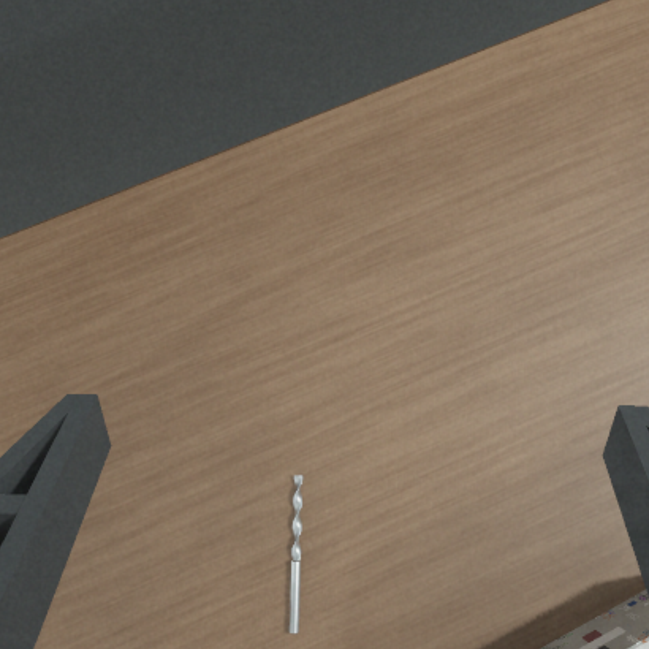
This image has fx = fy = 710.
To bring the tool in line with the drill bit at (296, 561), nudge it left.
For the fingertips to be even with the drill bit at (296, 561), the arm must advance 8.4 centimetres.
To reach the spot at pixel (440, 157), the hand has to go right.
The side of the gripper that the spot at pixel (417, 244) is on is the right.
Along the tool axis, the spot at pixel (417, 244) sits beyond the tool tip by 18.5 centimetres.
